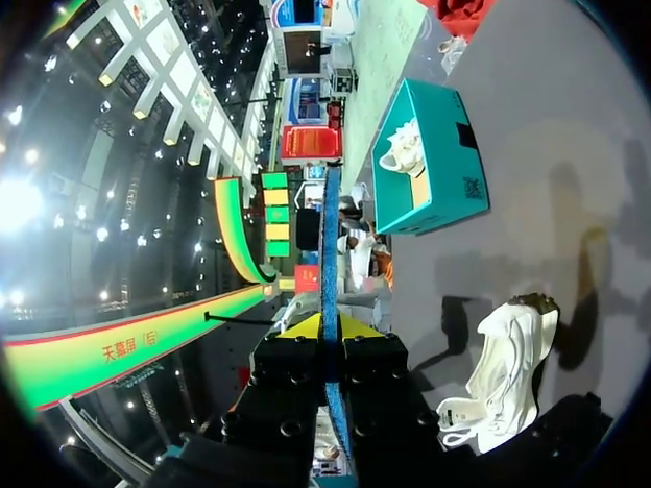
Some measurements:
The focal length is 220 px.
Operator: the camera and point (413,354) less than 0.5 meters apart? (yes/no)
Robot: no
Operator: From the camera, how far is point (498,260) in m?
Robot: 0.31
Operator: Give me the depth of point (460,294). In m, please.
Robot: 0.43
